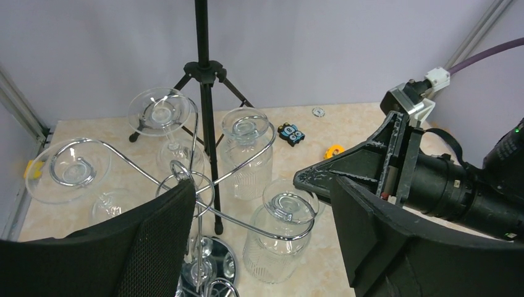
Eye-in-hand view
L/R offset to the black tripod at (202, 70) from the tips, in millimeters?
112mm to the left
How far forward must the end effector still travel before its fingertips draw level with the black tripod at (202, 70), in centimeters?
Roughly 32.4cm
